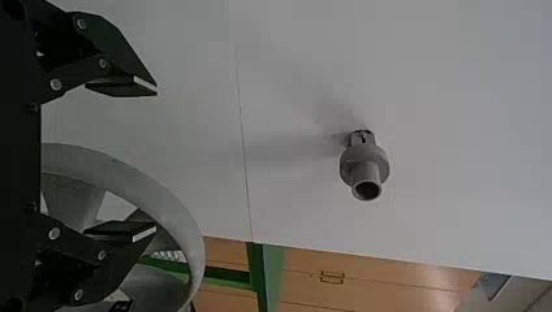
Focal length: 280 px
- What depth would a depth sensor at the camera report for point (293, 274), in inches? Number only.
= 50.3
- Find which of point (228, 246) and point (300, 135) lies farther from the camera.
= point (228, 246)
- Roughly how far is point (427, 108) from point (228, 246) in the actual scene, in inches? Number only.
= 43.3
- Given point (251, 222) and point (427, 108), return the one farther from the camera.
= point (251, 222)
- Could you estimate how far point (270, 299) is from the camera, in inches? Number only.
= 32.9
